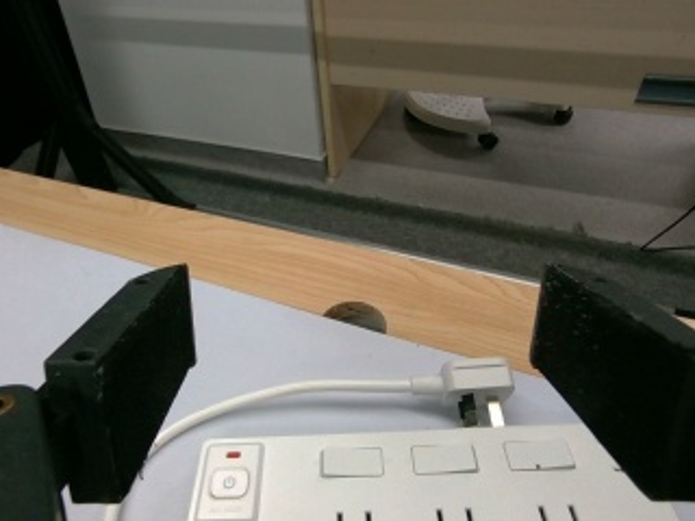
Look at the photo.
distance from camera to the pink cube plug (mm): Can't see any pink cube plug
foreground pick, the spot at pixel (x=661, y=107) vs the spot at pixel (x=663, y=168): spot at pixel (x=661, y=107)
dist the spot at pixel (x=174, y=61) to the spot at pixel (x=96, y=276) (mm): 1375
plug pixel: (x=472, y=385)
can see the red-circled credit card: No
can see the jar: No
